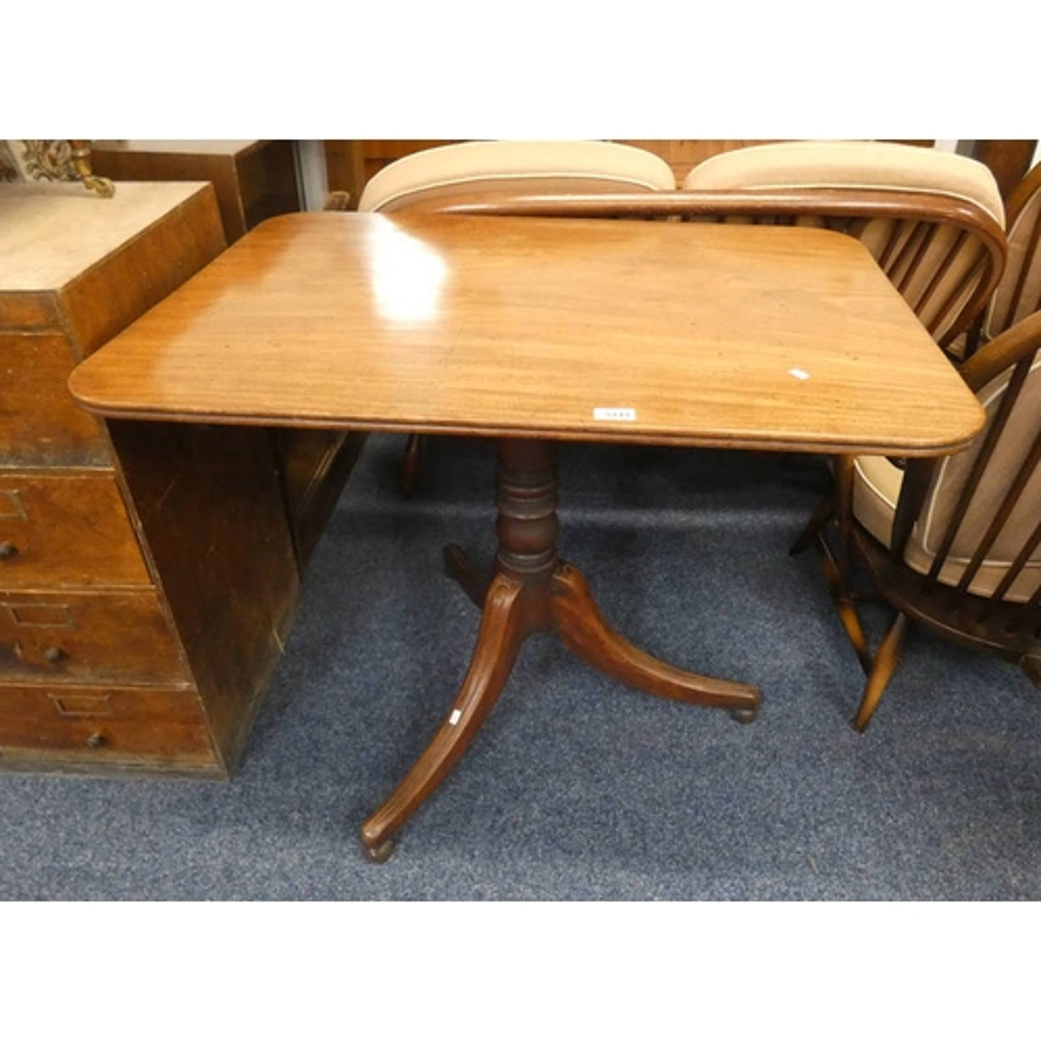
the surface at x=498, y=354 observed depth:
1.21 meters
the chair leg at pixel x=881, y=671 observed depth:
1.69 meters
the beige chair cushion at pixel x=850, y=171 observed depth:
1.65 meters
the mahogany table observed depth:
1.17 meters
the surface at x=490, y=386 observed depth:
1.16 meters
the surface at x=132, y=850 observed depth:
1.57 meters
real distance the mahogany table at pixel x=544, y=382 to the chair leg at pixel x=881, y=671:
0.80 meters
Distance (the beige chair cushion at pixel x=850, y=171, the surface at x=36, y=323):
1.10 meters
